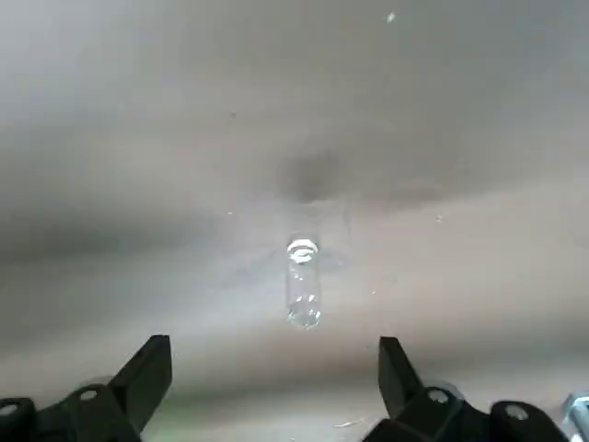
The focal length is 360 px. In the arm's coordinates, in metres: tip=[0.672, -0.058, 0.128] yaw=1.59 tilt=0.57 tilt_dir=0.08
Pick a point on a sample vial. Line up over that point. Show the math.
Sample vial: pixel (303, 284)
Spot straight below the gripper: (280, 182)
Gap right in the picture ≈ 0.017 m
Gap up in the picture ≈ -0.111 m
Picture right, in the arm's axes = (cos(yaw), sin(yaw)) = (cos(1.59), sin(1.59)) = (-0.019, 1.000)
Picture up, in the arm's axes = (-sin(yaw), cos(yaw)) = (-1.000, -0.019)
Move = gap right × picture right + gap up × picture up = 0.017 × (-0.019, 1.000) + (-0.111) × (-1.000, -0.019) = (0.111, 0.019) m
Goal = tip + move = (0.672, -0.058) + (0.111, 0.019) = (0.783, -0.039) m
Length of the move = √(0.111² + 0.019²) = 0.113 m
Lined up to begin with (within 0.02 m)? 0.113 ≥ 0.02, so no
